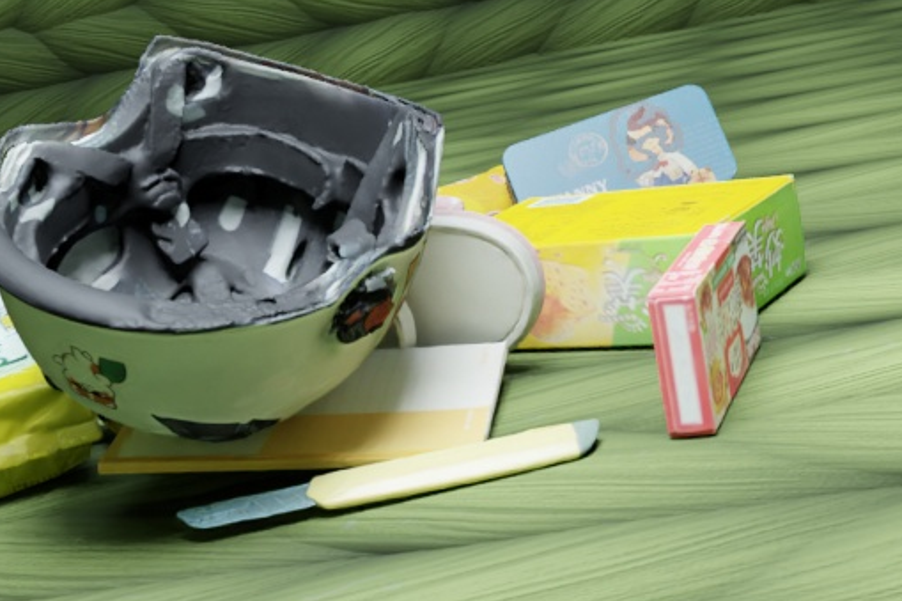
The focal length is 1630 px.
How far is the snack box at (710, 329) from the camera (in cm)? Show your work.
Endpoints: (692, 238), (721, 424)
Physical size ≈ 10.0 cm
Size in the image = √((721 − 692)² + (424 − 238)²) = 188 px
Distance = focal length × physical size / size in the image = 1630 × 10.0 / 188 = 86.7 cm
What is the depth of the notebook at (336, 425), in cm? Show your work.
Endpoints: (99, 459), (501, 381)
Physical size ≈ 22.8 cm
Size in the image = √((501 − 99)² + (459 − 381)²) = 409 px
Distance = focal length × physical size / size in the image = 1630 × 22.8 / 409 = 90.9 cm
